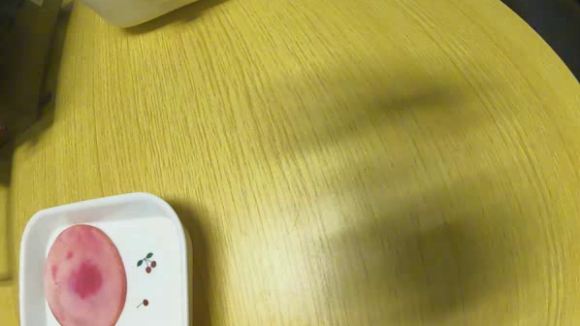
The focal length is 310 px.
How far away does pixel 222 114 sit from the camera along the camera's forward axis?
0.582 ft

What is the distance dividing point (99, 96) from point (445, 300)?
278 mm

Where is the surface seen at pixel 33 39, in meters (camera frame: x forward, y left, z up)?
(0.229, 0.252, 0.177)

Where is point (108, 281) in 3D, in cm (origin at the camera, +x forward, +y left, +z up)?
(13.9, 9.9, -7.5)

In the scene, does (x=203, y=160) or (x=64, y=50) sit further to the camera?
(x=64, y=50)

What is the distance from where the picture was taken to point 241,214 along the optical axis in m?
0.151

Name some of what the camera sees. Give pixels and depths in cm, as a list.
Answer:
- round wooden table [361, 154]: 15.3 cm
- white square plate [156, 249]: 14.7 cm

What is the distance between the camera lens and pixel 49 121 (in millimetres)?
220

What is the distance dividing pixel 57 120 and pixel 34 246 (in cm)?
13.3

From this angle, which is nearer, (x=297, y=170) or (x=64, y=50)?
(x=297, y=170)

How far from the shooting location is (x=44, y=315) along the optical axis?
0.138 meters

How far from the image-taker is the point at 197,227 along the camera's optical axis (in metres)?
0.152

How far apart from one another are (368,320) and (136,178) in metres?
0.156

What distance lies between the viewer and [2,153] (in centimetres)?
22.6

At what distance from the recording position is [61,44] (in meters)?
0.282

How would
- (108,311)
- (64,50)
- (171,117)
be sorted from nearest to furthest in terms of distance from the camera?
(108,311), (171,117), (64,50)

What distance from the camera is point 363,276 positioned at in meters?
0.130

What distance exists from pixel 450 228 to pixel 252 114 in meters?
0.123
